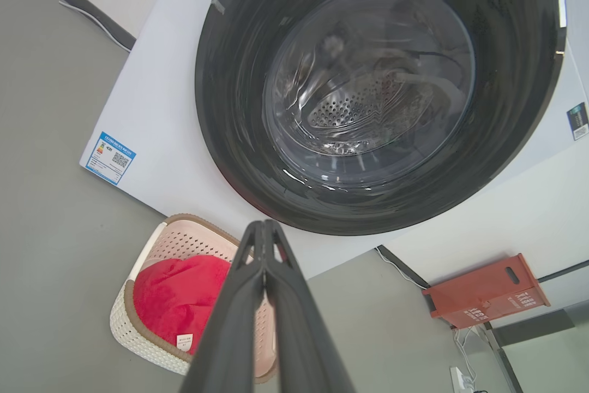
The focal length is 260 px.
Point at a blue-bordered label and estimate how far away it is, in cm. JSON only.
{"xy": [112, 156], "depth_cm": 49.5}
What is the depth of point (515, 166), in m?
0.431
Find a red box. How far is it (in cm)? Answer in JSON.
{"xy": [497, 291], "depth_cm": 114.7}
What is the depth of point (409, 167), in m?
0.458
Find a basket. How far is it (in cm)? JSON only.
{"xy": [184, 238], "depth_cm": 50.7}
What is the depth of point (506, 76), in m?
0.327
